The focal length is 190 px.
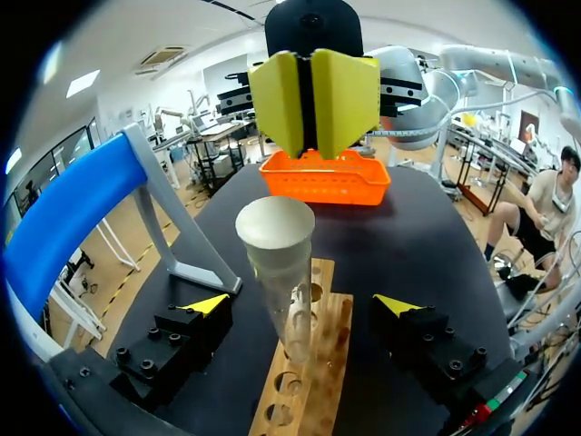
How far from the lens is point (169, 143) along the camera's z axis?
86.89 inches

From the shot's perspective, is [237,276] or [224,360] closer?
[224,360]

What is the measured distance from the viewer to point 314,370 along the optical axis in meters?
0.167

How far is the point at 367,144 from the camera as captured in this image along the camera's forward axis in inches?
101.63

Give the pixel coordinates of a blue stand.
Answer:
(64, 213)

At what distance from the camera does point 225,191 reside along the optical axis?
1.775ft

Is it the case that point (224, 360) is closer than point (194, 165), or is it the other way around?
point (224, 360)

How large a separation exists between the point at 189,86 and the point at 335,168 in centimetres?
626.2

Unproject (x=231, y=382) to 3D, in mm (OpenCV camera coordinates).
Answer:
(-86, 194, 170)

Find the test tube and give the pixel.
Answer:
(277, 260)

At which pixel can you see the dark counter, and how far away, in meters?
(427,245), 0.317 meters

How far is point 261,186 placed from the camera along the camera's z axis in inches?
21.16

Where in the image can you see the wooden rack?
(314, 363)

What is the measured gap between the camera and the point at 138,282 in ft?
3.924

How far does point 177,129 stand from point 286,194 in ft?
11.411

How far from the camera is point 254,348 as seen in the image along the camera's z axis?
21.0 cm

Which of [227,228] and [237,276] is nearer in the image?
[237,276]

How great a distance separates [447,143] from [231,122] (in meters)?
5.185

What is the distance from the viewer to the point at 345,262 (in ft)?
1.024

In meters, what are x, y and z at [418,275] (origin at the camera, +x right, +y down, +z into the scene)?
(0.196, 0.081, 0.270)

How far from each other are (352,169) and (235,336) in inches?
18.81

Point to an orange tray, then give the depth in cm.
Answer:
(327, 181), 39.5 cm
